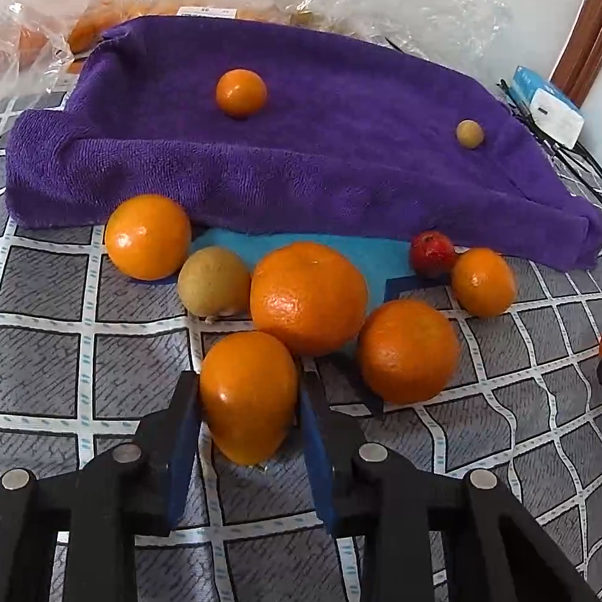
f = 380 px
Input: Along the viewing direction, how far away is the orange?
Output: Approximately 10 cm.
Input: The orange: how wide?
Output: Approximately 3 cm.
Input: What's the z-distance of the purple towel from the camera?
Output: Approximately 15 cm.
